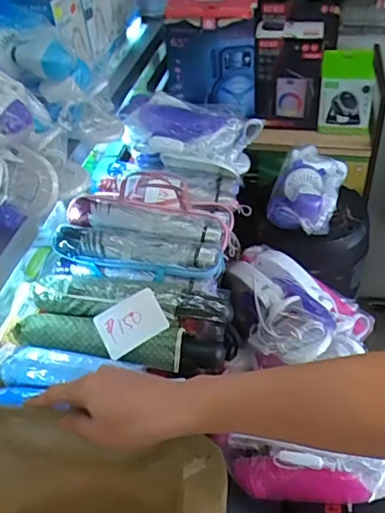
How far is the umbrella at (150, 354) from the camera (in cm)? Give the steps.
Endpoints: (17, 323), (225, 362)
True span ≈ 28.6 cm
Span in pixels = √((225 − 17)² + (362 − 323)²) = 212 px
Focal length ≈ 520 px
Distance from the camera = focal length × true span / span in pixels = 520 × 28.6 / 212 = 70.2 cm
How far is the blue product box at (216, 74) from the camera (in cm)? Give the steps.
Endpoints: (247, 20), (247, 117)
True span ≈ 21.7 cm
Span in pixels = 117 − 20 = 97 px
Distance from the camera = focal length × true span / span in pixels = 520 × 21.7 / 97 = 116.3 cm
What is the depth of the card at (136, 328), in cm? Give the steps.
Endpoints: (101, 340), (160, 305)
True span ≈ 9.1 cm
Span in pixels = √((160 − 101)² + (340 − 305)²) = 69 px
Distance from the camera = focal length × true span / span in pixels = 520 × 9.1 / 69 = 68.6 cm
